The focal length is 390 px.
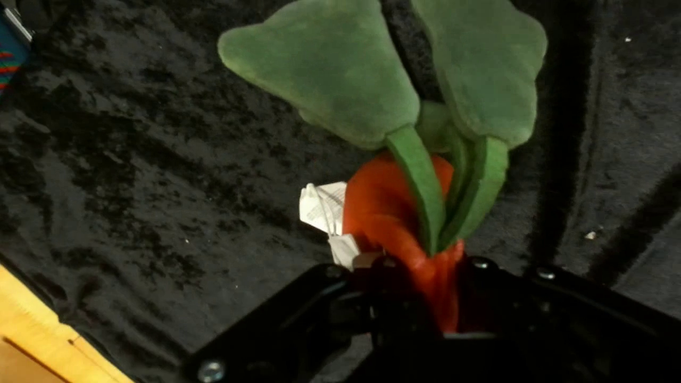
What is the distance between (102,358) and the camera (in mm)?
311

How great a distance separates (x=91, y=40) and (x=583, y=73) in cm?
25.4

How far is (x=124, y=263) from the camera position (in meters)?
0.27

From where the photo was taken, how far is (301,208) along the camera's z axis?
219mm

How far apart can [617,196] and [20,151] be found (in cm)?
35.0

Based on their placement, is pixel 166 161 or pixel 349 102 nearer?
pixel 349 102

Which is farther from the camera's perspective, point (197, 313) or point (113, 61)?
point (197, 313)

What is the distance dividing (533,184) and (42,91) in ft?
0.93

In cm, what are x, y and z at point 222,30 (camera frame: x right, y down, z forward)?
(-6.2, -8.4, 20.1)

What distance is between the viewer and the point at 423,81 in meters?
0.20

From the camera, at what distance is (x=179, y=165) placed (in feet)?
0.77

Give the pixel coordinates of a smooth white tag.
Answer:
[322,209]

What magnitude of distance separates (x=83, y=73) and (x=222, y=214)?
110 mm

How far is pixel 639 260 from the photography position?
0.22 m

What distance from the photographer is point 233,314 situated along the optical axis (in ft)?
0.89

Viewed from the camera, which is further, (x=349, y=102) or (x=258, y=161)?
(x=258, y=161)

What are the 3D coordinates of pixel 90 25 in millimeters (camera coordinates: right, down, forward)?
(-135, -91, 210)

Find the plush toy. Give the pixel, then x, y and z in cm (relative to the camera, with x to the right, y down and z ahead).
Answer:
(380, 213), at (1.4, 0.7, 14.3)

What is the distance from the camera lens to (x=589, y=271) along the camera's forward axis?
0.22 metres
